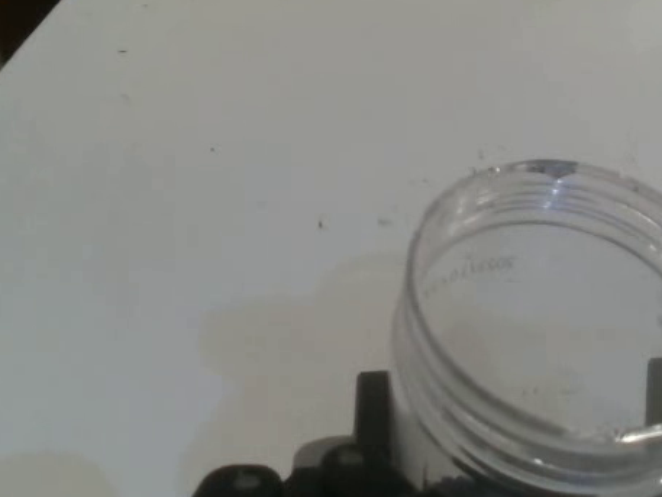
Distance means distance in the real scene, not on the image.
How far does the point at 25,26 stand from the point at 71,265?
0.532 metres

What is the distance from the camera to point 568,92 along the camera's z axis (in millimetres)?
483

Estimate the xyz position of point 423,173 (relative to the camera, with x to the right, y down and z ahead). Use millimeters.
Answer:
(46, -37, 431)

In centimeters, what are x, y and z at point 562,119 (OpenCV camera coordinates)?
(12.4, -6.9, 46.6)

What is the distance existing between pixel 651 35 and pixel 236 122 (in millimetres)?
261

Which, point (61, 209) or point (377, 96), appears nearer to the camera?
point (61, 209)

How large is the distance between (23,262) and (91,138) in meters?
0.085

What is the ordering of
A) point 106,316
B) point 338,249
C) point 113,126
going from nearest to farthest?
point 106,316, point 338,249, point 113,126

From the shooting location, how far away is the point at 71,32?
49.9 centimetres

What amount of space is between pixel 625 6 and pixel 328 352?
1.091 feet

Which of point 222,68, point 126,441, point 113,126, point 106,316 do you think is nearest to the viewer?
point 126,441

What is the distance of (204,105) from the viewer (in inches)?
18.11

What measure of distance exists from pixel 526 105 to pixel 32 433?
0.980ft

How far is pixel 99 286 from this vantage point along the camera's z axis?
371 millimetres

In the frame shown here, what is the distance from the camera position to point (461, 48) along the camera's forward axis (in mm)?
509

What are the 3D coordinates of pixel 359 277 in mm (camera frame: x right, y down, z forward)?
(13, 13, 381)

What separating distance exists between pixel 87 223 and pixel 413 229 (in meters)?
0.146

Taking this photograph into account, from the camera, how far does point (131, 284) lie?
37.3cm

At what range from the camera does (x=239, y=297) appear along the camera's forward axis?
1.216 feet

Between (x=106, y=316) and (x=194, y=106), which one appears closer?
(x=106, y=316)

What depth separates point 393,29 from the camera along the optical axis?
51.9 centimetres

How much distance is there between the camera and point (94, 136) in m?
0.438

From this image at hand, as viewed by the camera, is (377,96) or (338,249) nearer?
(338,249)
